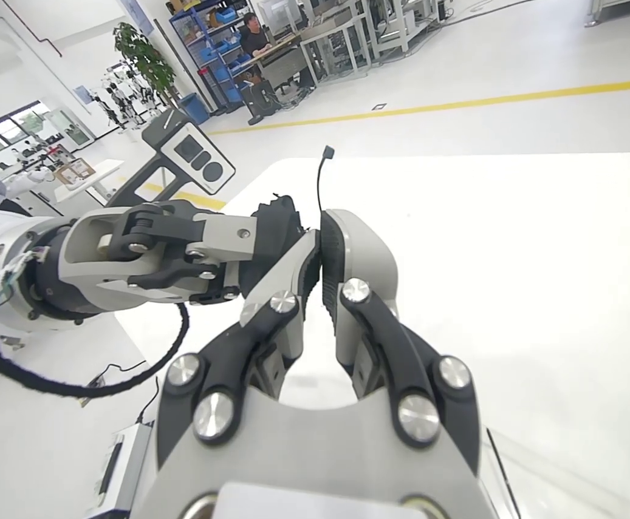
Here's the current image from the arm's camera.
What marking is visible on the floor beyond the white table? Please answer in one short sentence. A yellow line runs across the pale floor.
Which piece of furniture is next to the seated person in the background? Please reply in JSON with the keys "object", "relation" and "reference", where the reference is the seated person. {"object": "desk", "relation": "next to", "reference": "seated person"}
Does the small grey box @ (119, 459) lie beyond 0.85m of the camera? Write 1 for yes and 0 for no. 1
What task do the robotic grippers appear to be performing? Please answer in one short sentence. Two robotic grippers appear to be holding or passing a thin black cable-like item above a white table.
